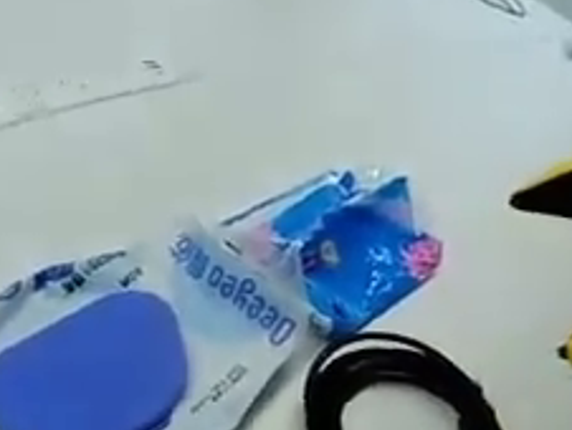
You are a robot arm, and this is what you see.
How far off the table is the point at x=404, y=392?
About 0.0 centimetres
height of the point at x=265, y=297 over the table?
About 2.7 centimetres
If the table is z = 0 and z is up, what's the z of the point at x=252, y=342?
About 1.6 centimetres
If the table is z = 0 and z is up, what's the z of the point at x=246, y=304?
About 2.0 centimetres
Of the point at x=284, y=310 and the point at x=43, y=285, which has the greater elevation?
The point at x=284, y=310
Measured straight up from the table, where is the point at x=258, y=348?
About 1.7 centimetres
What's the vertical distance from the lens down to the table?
About 23.5 centimetres
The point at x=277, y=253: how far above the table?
About 3.0 centimetres
